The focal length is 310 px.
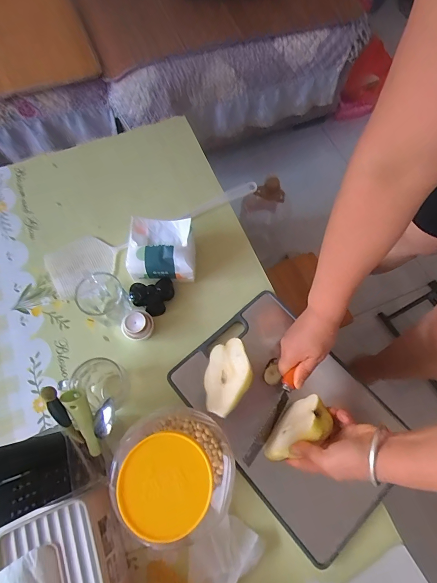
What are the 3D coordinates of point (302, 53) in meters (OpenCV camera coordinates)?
(0.282, -0.794, 1.041)

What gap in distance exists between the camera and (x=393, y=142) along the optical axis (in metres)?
0.30

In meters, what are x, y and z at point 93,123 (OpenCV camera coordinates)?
(-0.407, -0.544, 1.010)

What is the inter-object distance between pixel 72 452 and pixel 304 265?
0.65m

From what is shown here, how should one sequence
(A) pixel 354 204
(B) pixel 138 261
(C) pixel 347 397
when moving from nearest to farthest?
(A) pixel 354 204, (B) pixel 138 261, (C) pixel 347 397

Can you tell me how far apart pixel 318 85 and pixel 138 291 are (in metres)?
1.09

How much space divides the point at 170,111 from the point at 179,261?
72.0 cm

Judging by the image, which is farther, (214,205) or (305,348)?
(214,205)

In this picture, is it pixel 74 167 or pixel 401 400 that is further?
pixel 401 400

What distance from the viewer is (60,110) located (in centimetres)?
95.1

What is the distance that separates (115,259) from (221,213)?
236 millimetres

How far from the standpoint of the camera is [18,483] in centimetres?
37.7

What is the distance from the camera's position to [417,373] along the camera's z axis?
29.20 inches

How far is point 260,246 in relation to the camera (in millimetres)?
1189

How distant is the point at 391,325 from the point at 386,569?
2.438ft

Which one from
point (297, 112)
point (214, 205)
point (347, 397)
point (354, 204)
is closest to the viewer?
point (354, 204)

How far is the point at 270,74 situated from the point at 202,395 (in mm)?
1067

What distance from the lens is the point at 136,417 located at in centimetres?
51.4

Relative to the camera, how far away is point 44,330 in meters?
0.57

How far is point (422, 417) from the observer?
1007 millimetres

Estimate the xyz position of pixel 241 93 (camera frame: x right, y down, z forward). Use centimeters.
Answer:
(7.9, -67.1, 105.6)

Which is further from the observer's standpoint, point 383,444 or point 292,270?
point 292,270

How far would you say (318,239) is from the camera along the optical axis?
1156 mm
